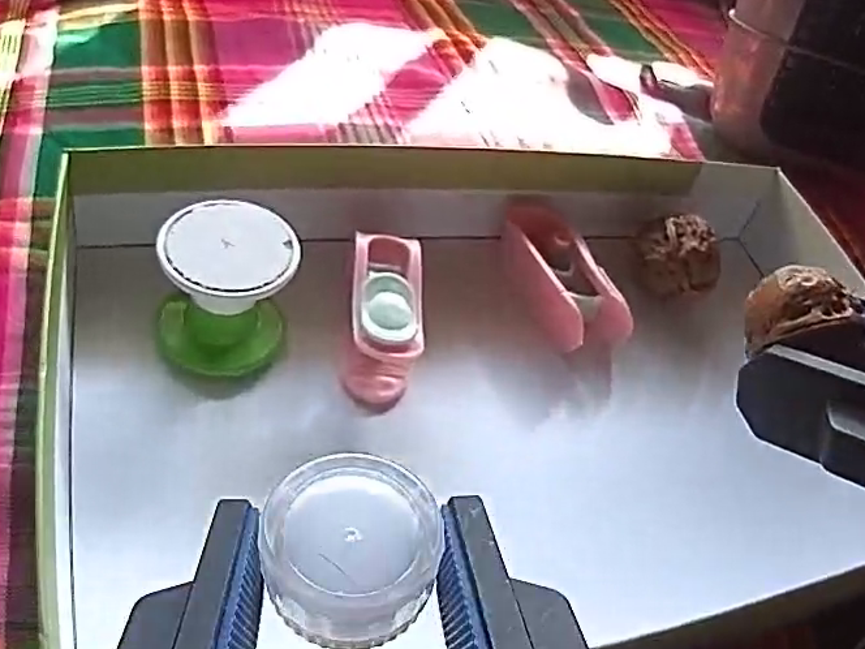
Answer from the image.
How long is it, the pink clip seen at x=554, y=270 in millimetres? -> That's around 50 millimetres.
How far does the pink clip seen at x=554, y=270 lie from the point of view of this shot in millimetres? -> It's roughly 232 millimetres from the lens.
What's the range from the camera to the walnut seen at x=676, y=252 in millimetres? -> It's roughly 229 millimetres from the lens.
